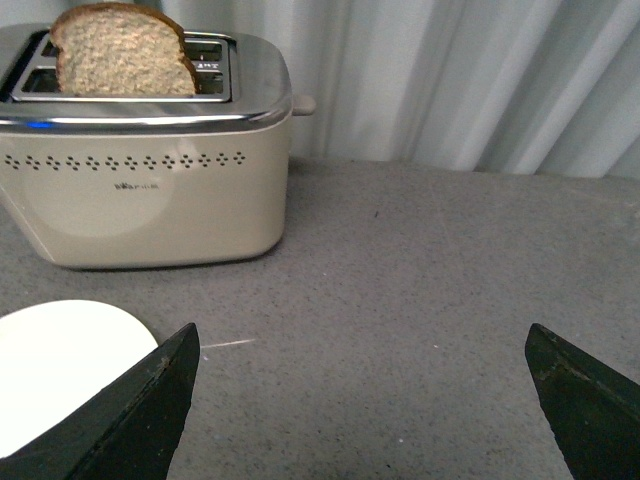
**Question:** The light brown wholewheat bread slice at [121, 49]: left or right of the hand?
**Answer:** Left.

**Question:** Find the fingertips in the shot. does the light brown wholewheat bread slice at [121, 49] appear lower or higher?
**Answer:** Higher.

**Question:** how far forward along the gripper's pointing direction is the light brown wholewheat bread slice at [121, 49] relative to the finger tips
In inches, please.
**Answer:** 9.7 inches.

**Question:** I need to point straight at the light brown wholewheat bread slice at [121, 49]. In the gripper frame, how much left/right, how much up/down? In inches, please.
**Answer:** Left 6.1 inches and up 1.9 inches.

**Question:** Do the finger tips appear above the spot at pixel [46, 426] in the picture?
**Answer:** Yes.

